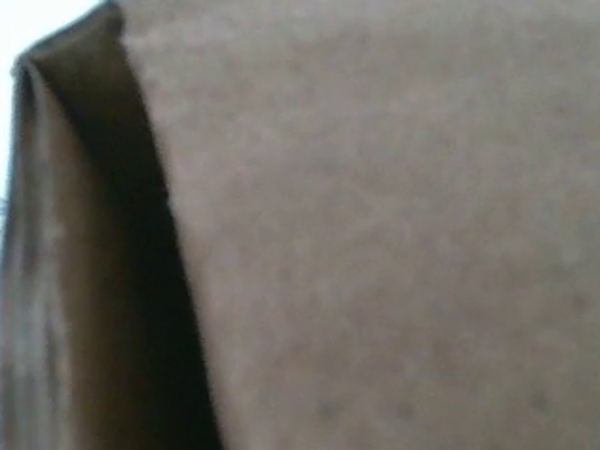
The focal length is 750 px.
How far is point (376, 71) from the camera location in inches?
2.62

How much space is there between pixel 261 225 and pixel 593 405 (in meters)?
0.028

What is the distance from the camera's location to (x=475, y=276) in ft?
0.178

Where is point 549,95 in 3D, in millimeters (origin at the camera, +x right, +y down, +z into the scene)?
(21, -11, 63)

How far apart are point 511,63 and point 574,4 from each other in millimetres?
10

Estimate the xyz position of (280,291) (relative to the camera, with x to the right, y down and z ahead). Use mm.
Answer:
(-1, 5, 55)

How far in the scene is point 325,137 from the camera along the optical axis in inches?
2.48

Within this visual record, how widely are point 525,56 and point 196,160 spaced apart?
0.099 feet

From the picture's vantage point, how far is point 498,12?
0.070 m

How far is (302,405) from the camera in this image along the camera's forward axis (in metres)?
0.050

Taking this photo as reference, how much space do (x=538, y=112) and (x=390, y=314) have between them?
2.3cm

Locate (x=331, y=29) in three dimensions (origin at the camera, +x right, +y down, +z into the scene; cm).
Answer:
(0.3, -1.8, 7.0)

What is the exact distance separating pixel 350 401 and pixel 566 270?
1.9 cm

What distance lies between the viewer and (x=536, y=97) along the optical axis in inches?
2.50

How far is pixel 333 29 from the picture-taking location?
70 millimetres

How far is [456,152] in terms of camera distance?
0.061m

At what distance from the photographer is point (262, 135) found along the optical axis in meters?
0.064
